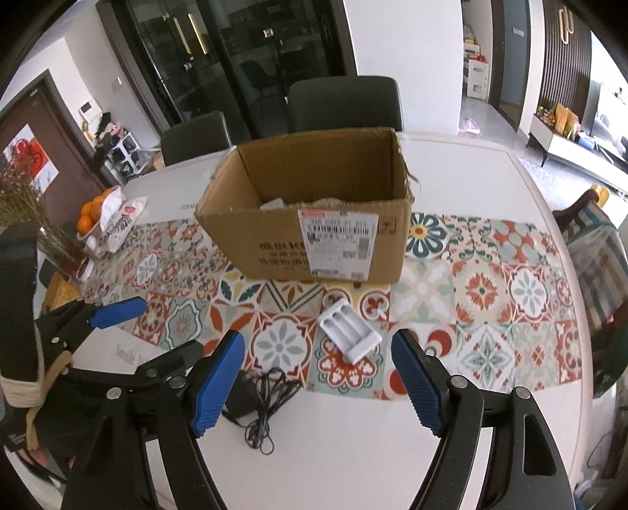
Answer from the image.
Q: Give the depth of the printed bag at x=122, y=219 relative to the camera. (in centimetres) Digits only.
A: 52.9
Q: please estimate depth for the spot at pixel x=481, y=326
(in centimetres) Digits only.
A: 26.2
Q: For this image, determine the depth of the spot at pixel x=316, y=117. (in centimetres) Digits only.
A: 68.2
Q: Give me the range from the camera to the spot at pixel x=389, y=69. (in centimetres) Digits only.
A: 92.1
Q: How far off is the white battery charger at x=349, y=332 from whoever took this picture? (in centimetres) Digits only.
A: 29.3
Q: What depth would a depth sensor at the camera report for the spot at pixel x=294, y=456? (in centimetres) Digits only.
A: 22.8
Q: The spot at pixel x=287, y=290 farther than the spot at pixel x=291, y=408 by? (in centimetres) Digits only.
A: 8.9
Q: Compute the depth of the open cardboard box at x=314, y=243 in camera coordinates. (in centimetres) Digits only.
A: 26.2
